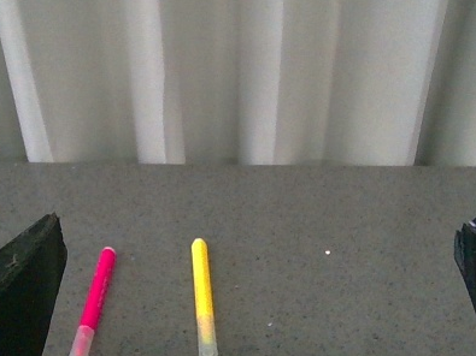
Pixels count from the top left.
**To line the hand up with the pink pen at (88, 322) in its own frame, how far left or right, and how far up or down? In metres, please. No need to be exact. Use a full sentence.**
To line the gripper up with the pink pen at (88, 322) in its own frame, it should move 0.12 m left and 0.29 m down.

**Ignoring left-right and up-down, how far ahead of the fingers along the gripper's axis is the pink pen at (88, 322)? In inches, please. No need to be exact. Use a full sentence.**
Along the tool axis, the pink pen at (88, 322) sits beyond the tool tip by 8 in.

